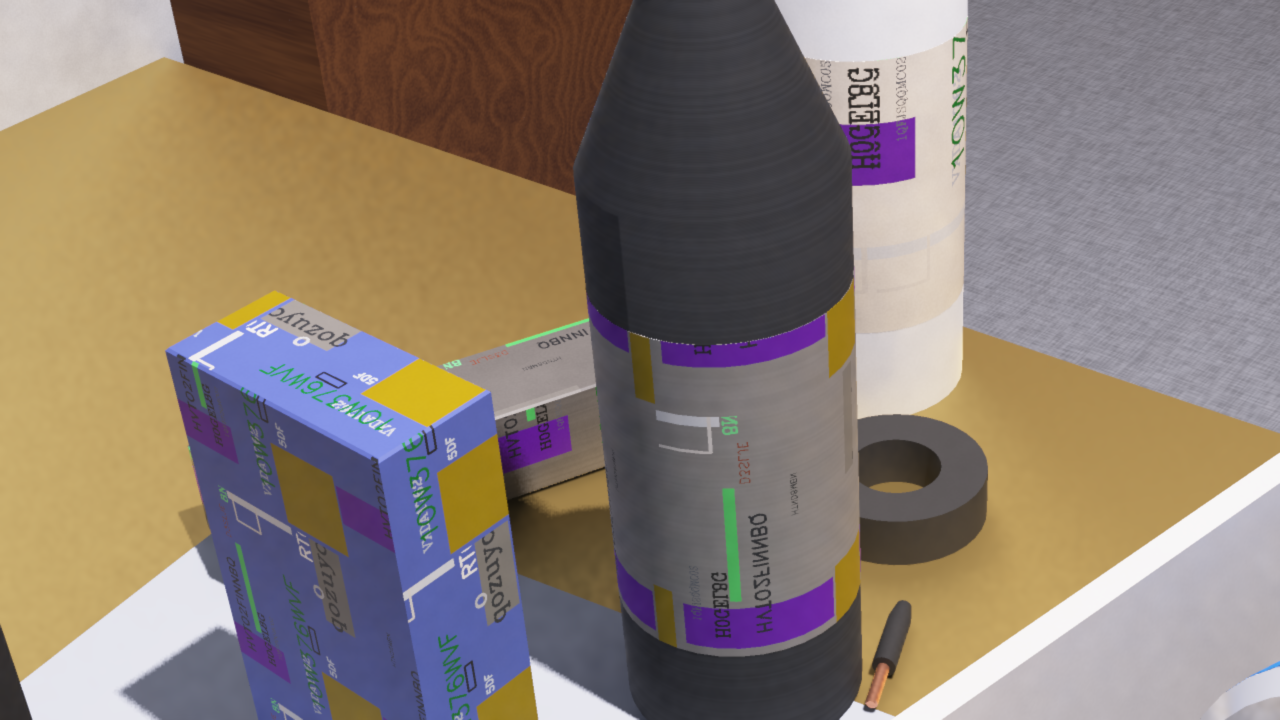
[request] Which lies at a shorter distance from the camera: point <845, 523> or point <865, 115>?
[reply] point <845, 523>
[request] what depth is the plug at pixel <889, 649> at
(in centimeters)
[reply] around 61.5cm
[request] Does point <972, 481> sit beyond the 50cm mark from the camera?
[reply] yes
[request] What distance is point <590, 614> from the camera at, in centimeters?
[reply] around 65.3cm
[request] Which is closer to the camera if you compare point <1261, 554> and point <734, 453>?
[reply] point <1261, 554>
